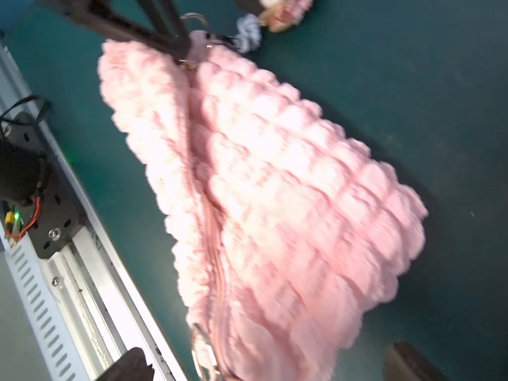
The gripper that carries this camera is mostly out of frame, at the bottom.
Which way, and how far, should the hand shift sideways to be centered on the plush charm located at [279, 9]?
Roughly 1.7 cm right for the plush charm located at [279, 9].
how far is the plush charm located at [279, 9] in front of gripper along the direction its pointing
About 25.3 cm along the axis.
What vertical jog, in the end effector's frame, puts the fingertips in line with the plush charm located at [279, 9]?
In the gripper frame, the vertical correction needed to align with the plush charm located at [279, 9] is 14.3 cm up.
